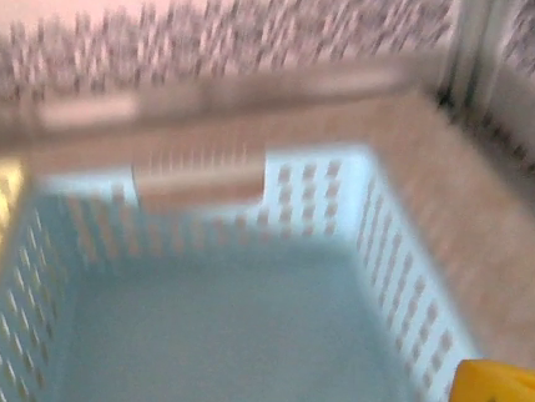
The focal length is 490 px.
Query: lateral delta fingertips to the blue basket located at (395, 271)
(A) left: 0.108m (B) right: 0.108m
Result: (B)
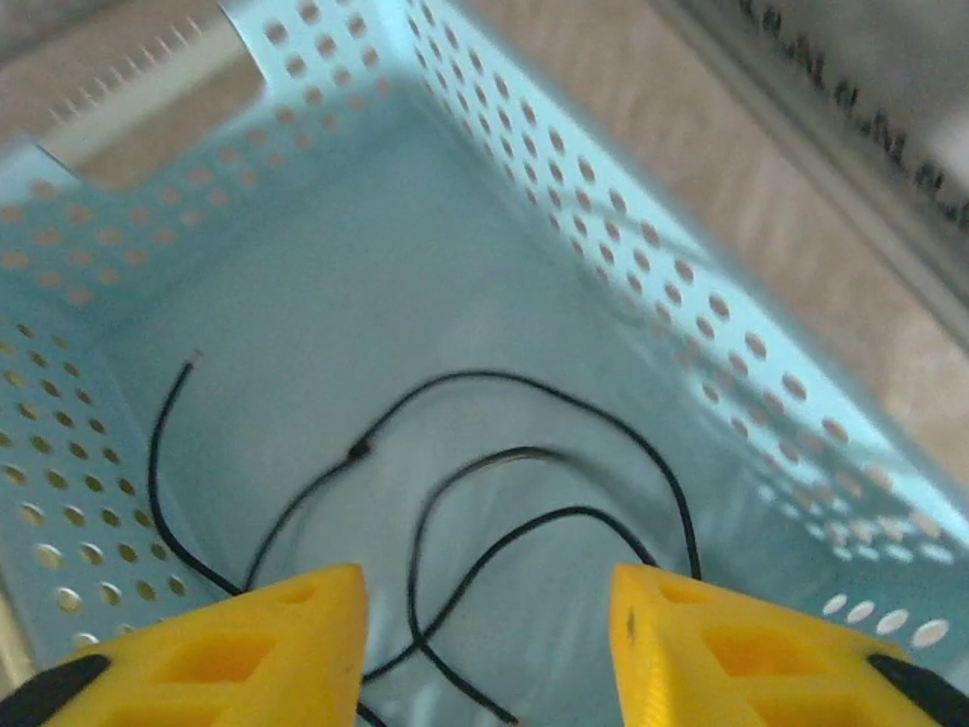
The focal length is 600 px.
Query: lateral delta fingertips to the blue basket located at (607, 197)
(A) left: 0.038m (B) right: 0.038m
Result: (B)
